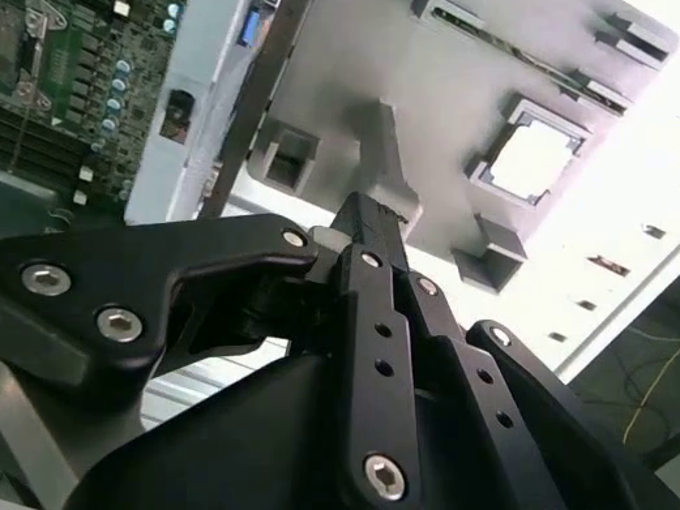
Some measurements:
(1) Answer this for the image: the spot at pixel x=372, y=86 closer to the camera than the spot at pixel x=195, y=18?
Solution: Nope
(2) Compared with the spot at pixel x=312, y=63, is the spot at pixel x=279, y=481 farther from the camera?
Solution: Nope
(3) Can you estimate how far the spot at pixel x=372, y=86 is from the spot at pixel x=195, y=18?
Solution: About 0.187 m
(4) Does the spot at pixel x=402, y=287 fall at a range of less than 0.05 m from the camera?
Solution: Nope
